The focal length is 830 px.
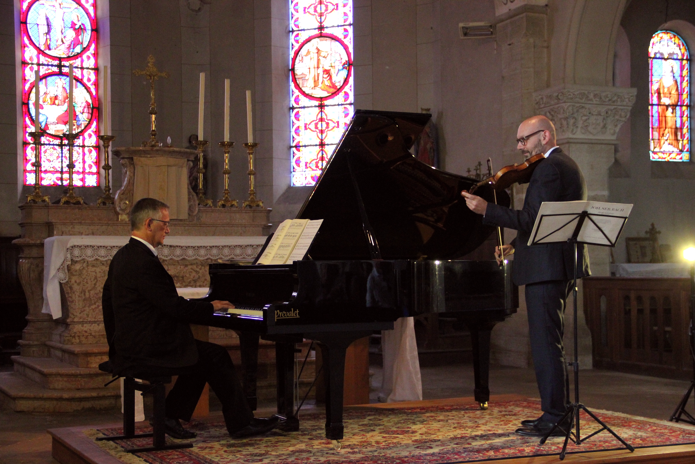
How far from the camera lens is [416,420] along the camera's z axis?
16.2ft

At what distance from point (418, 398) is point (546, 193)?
2381 mm

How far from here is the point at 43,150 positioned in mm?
11578

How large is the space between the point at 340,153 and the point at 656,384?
13.7 feet

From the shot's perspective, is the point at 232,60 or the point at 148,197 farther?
the point at 232,60

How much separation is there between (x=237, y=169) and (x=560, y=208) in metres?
8.60

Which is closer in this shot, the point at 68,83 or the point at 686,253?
the point at 686,253

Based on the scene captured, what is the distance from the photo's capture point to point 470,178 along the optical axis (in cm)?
499

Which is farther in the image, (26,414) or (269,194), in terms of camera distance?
(269,194)

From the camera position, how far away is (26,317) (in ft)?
24.2

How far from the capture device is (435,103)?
442 inches

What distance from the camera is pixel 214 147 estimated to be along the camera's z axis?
11984mm

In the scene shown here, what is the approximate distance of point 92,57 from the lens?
11914 mm

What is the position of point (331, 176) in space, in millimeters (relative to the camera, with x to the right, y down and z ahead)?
(-94, -319, 4809)

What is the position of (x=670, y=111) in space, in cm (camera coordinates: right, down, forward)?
(497, -185, 1277)

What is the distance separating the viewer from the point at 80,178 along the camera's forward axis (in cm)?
1171

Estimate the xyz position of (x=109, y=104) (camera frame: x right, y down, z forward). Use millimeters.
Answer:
(-3298, -1774, 11523)

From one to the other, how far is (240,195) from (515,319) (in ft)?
15.4

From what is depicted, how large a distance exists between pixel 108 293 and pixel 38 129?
329 centimetres

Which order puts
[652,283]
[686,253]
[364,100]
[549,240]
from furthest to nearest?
1. [364,100]
2. [652,283]
3. [686,253]
4. [549,240]

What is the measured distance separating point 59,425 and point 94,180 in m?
6.66

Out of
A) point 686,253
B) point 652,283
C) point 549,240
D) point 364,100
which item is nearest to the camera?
point 549,240

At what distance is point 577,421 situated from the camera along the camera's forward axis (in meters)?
3.98
